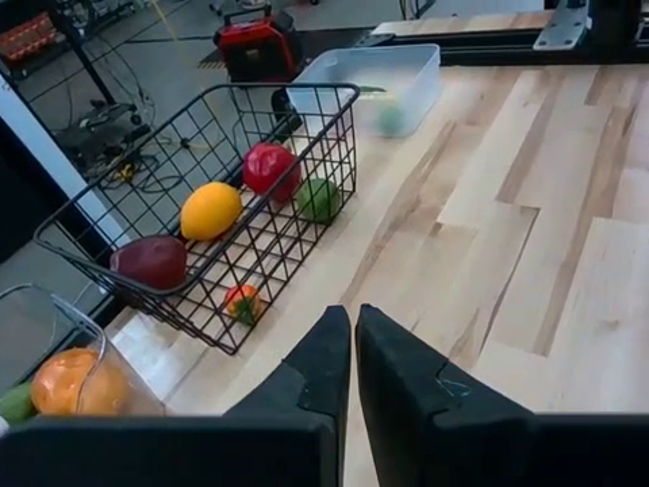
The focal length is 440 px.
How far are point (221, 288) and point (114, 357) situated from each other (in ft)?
0.471

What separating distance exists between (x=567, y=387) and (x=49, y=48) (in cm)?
542.9

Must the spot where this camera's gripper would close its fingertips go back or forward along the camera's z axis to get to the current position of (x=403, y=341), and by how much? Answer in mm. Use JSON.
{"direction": "back", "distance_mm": 25}

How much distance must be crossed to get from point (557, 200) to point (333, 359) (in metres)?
0.414

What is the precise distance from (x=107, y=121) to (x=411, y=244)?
3458 mm

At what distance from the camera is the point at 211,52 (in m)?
3.908

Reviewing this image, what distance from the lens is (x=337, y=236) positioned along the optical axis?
472 mm

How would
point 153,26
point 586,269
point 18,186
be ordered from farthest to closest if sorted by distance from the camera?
point 153,26, point 18,186, point 586,269

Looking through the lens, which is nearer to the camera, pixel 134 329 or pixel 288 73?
pixel 134 329

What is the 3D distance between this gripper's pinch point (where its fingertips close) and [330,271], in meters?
0.329

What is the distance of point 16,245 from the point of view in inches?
98.59

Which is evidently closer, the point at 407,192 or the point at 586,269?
the point at 586,269

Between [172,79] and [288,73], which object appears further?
[172,79]

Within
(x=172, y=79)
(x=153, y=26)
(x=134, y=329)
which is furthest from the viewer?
(x=153, y=26)

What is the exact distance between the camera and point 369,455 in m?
0.304

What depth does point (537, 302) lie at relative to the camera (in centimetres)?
35.3

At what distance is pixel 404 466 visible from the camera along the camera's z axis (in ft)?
0.217

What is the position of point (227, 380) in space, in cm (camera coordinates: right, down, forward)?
(-8.5, 12.0, 37.9)

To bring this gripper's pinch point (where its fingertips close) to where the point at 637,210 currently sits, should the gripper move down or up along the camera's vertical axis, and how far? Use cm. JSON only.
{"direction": "up", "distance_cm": 4.9}

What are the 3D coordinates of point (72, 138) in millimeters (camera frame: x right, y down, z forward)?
(-1915, -795, 3253)

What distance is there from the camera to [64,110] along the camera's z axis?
367.4 cm

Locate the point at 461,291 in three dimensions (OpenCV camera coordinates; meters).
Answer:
(0.118, 0.041, 0.380)

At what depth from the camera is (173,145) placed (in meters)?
2.724

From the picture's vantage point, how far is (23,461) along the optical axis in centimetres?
3.5

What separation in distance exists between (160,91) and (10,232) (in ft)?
5.578

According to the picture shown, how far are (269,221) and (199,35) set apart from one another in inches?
178.03

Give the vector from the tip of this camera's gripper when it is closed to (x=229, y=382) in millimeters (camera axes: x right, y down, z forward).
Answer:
(-90, 100, 268)
